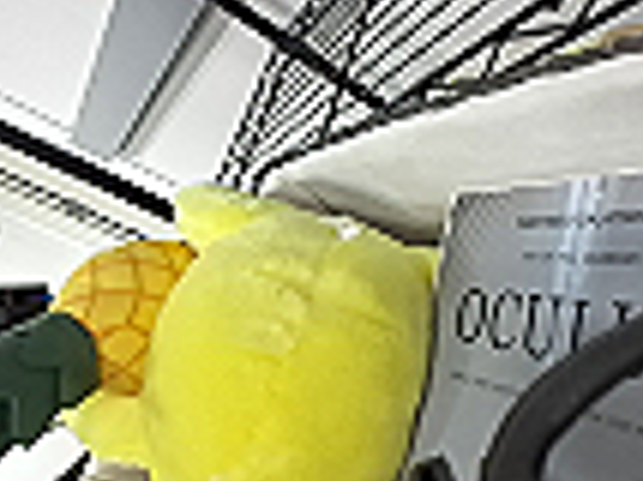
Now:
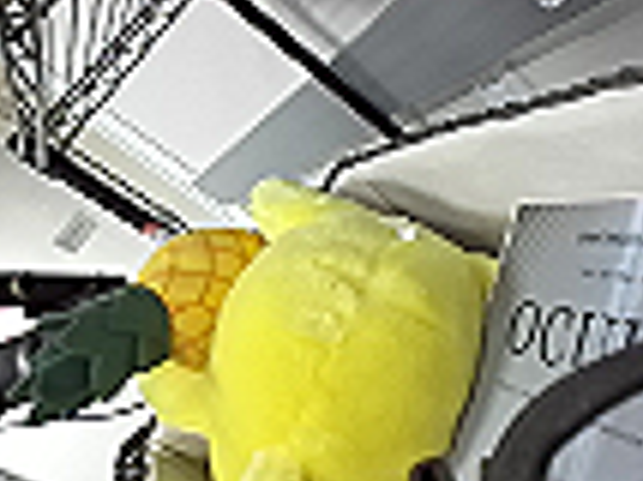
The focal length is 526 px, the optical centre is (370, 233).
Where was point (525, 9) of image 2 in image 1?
out of view
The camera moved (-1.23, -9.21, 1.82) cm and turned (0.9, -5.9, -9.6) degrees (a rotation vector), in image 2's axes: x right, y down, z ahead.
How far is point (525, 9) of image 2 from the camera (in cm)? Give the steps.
Same point in image 1: out of view, so can't triangulate
Estimated depth ≈ 54.5 cm
